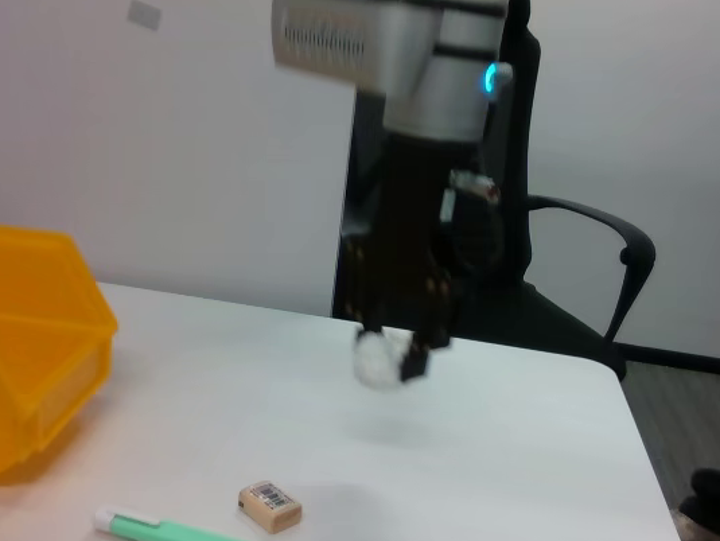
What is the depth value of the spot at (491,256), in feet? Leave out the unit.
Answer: 6.1
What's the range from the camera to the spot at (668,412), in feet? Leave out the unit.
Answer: 8.2
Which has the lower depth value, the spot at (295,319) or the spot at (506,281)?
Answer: spot at (295,319)
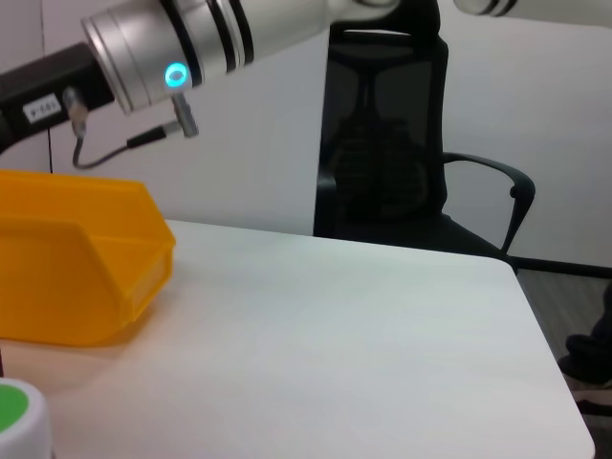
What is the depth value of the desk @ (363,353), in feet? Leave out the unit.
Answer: 1.7
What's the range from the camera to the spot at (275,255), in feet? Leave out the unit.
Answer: 2.4
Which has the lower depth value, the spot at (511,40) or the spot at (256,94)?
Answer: spot at (256,94)
